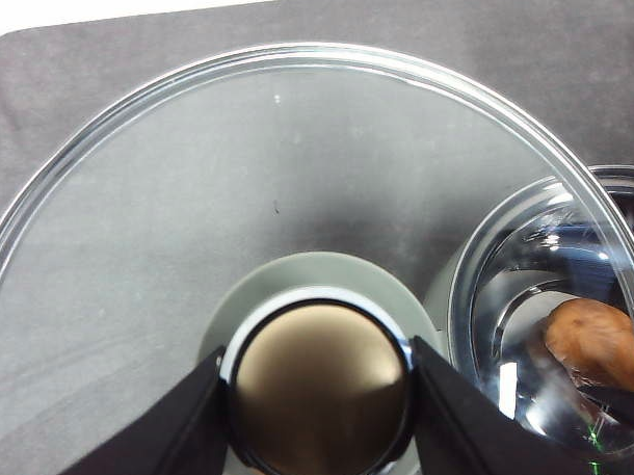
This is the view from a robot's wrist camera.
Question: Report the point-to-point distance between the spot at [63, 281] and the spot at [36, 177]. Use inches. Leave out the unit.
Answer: 13.4

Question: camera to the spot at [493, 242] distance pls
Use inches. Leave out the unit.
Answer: 12.2

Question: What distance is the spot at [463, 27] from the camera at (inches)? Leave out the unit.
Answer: 22.0

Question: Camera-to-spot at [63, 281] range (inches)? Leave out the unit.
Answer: 18.3

